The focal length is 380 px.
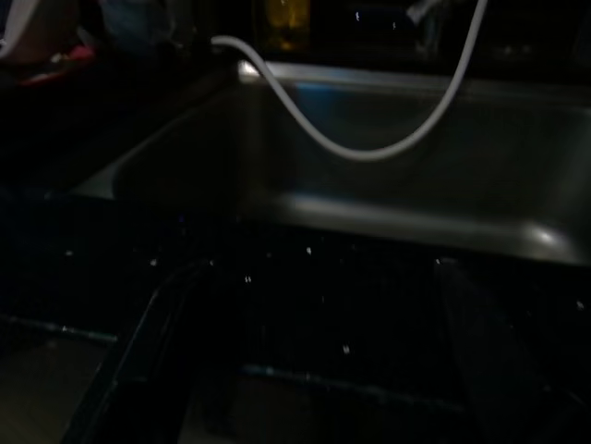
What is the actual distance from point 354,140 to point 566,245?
0.315m

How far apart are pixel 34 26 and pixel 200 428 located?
0.977 feet

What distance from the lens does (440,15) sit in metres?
0.454

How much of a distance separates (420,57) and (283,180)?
25.6 centimetres

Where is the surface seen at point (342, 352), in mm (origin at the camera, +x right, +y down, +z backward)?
(12, 34, -91)

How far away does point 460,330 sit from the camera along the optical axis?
90 mm

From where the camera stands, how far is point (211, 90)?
447 millimetres

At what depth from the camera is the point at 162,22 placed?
344 millimetres

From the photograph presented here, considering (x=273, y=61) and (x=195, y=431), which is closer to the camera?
(x=195, y=431)

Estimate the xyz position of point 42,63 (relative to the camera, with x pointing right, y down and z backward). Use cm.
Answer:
(-19.5, -11.6, -28.6)

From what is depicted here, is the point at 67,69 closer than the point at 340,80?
Yes

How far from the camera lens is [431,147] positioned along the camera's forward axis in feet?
1.670

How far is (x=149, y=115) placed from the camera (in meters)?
0.339

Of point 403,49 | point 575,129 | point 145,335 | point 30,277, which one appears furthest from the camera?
point 403,49

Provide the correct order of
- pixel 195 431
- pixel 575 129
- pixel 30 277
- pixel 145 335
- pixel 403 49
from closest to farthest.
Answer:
1. pixel 145 335
2. pixel 195 431
3. pixel 30 277
4. pixel 575 129
5. pixel 403 49

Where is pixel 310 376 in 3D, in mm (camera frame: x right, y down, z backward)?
(4, 38, -86)

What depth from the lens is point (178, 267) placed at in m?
0.115

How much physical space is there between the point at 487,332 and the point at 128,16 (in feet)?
1.227

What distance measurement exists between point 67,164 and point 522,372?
10.82 inches

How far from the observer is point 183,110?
0.386 meters

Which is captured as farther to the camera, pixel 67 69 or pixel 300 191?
pixel 300 191

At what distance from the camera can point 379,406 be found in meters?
0.083

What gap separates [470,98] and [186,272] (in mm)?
487
